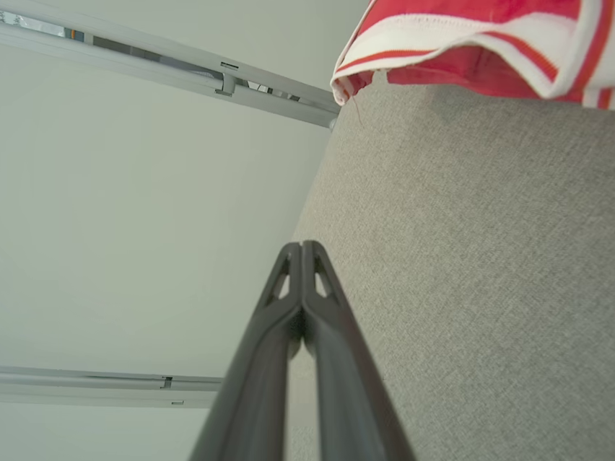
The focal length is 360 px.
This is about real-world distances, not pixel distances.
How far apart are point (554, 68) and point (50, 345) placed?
1320mm

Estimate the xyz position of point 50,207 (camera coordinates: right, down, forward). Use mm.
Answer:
(-603, -54, 795)

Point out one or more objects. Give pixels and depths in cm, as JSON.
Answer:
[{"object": "garment", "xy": [535, 29], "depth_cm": 12.1}]

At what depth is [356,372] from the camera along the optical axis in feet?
0.212

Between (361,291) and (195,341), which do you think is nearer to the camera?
(361,291)

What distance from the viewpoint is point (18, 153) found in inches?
28.06

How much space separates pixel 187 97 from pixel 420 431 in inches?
28.45

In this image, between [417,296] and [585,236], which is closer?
[585,236]

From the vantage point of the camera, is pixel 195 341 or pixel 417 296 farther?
pixel 195 341

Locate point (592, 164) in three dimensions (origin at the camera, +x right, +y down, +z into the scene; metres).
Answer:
(0.122, -0.028, 0.154)

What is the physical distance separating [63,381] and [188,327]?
0.434m

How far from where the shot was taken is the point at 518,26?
0.415 feet

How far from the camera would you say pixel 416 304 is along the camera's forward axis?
0.774 feet

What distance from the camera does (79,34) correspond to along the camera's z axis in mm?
613

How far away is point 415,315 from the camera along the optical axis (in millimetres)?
236

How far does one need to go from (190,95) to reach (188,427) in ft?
3.116

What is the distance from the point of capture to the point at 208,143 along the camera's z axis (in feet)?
2.595

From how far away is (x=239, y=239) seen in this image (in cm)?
95.3
